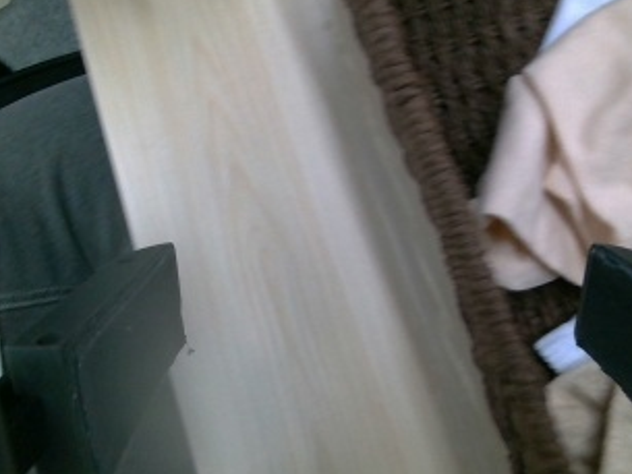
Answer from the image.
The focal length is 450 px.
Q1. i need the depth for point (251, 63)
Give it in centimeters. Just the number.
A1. 26.7

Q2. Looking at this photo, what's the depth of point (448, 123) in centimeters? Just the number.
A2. 23.4

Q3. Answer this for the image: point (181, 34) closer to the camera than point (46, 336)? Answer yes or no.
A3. No.

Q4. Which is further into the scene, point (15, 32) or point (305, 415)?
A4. point (15, 32)

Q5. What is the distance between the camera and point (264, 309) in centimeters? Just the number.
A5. 24.7

